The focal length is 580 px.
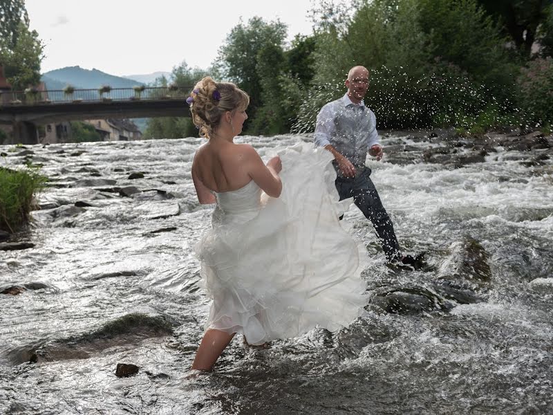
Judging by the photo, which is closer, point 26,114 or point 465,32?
point 465,32

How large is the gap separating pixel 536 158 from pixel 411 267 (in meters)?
9.64

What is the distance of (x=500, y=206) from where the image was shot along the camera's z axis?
9313mm

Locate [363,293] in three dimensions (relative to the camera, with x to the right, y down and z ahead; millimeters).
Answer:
(611, 607, 4117)

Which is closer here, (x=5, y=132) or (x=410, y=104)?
(x=410, y=104)

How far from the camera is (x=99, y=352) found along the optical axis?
4.28 meters

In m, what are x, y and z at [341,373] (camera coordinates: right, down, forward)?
(0.43, 1.09, 3.84)

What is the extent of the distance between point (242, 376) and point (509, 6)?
41.3m

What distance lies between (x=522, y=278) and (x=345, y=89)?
2075 centimetres

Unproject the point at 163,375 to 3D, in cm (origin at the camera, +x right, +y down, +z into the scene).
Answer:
(-75, 111, 384)

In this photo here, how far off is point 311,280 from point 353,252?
366 millimetres

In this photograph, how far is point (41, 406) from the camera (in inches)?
133

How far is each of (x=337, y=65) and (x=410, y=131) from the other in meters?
5.73

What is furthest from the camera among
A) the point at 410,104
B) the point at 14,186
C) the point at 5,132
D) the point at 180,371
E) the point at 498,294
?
the point at 5,132

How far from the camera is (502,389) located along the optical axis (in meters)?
3.54

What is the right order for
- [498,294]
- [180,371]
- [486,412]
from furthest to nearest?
[498,294]
[180,371]
[486,412]

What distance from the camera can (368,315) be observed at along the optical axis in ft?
15.9

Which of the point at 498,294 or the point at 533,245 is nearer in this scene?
the point at 498,294

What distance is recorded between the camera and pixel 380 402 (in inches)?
135

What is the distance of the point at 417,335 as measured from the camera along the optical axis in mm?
4425

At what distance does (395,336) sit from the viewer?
442cm

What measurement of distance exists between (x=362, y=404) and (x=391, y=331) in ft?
3.90

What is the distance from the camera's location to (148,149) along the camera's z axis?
24.8 m
